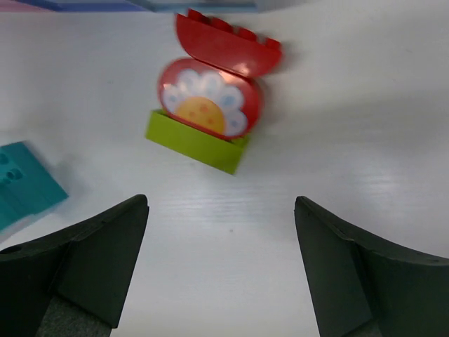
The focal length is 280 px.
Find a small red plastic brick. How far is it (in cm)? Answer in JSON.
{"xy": [243, 33], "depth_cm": 14.7}
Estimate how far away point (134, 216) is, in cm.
13.0
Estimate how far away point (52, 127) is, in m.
0.23
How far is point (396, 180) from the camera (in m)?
0.18
